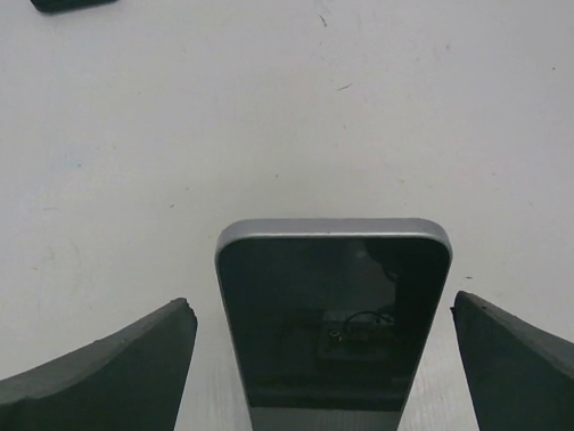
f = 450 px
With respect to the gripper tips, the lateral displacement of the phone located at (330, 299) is 2 millimeters right.
